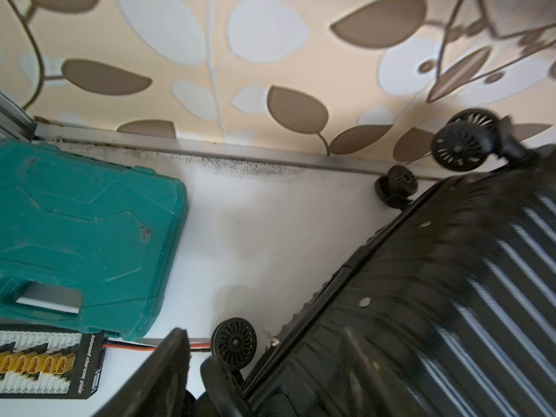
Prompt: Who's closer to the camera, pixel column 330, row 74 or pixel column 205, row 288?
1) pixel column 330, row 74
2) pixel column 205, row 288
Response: 1) pixel column 330, row 74

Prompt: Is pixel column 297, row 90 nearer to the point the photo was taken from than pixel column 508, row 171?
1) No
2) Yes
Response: 1) No

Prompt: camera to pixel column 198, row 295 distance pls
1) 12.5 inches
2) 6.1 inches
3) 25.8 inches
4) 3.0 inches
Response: 1) 12.5 inches

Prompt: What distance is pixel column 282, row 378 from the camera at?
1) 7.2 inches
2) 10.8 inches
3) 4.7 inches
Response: 1) 7.2 inches

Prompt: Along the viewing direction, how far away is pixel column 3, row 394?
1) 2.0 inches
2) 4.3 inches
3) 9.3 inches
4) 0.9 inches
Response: 3) 9.3 inches

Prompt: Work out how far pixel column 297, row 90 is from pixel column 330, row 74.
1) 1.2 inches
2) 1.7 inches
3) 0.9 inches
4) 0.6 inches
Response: 2) 1.7 inches

